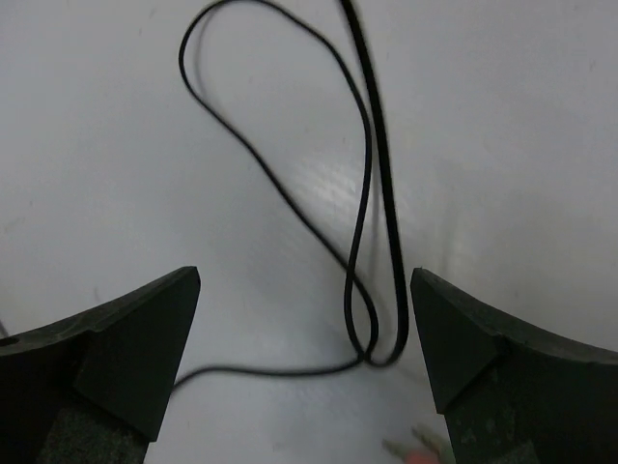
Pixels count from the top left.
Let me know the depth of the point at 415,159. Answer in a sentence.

The z-distance from the camera to the point at 415,159 is 7.3 in.

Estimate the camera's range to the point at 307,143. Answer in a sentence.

The photo places the point at 307,143 at a depth of 8.4 in.

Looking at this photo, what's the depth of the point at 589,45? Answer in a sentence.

The point at 589,45 has a depth from the camera of 6.4 in.

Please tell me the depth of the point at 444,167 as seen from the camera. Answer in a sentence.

Seen from the camera, the point at 444,167 lies at a depth of 7.1 in.

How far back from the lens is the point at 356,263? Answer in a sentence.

The point at 356,263 lies at roughly 7.5 in from the camera.

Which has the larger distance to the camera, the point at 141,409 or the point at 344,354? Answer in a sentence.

Of the point at 141,409 and the point at 344,354, the one sitting further away is the point at 344,354.

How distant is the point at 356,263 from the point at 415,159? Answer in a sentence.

The real-world distance between the point at 415,159 and the point at 356,263 is approximately 2.3 in.

